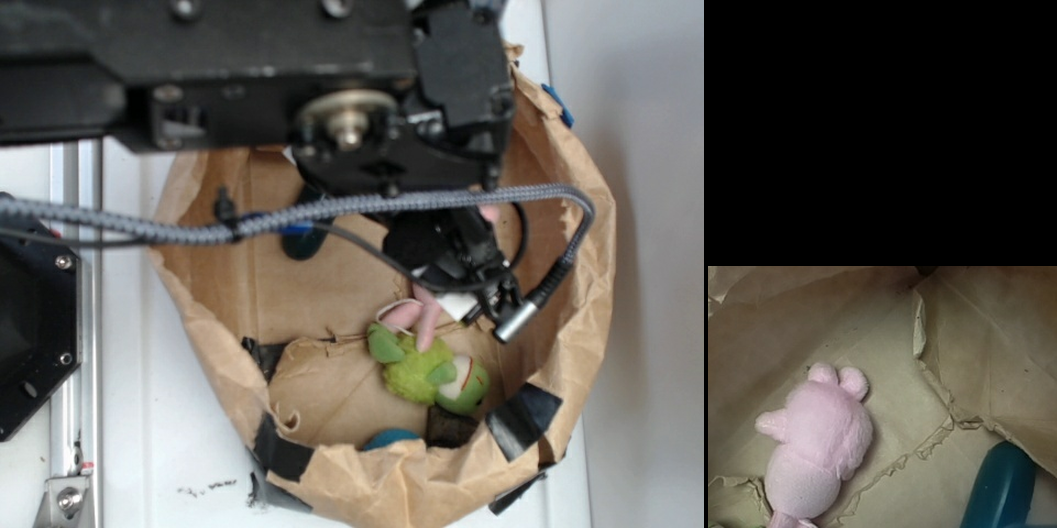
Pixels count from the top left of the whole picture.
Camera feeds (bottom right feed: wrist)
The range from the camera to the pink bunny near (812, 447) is 16.7 cm.
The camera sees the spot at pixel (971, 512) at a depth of 17.4 cm.
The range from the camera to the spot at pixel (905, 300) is 21.3 cm.
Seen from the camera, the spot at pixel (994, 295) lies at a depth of 20.5 cm.
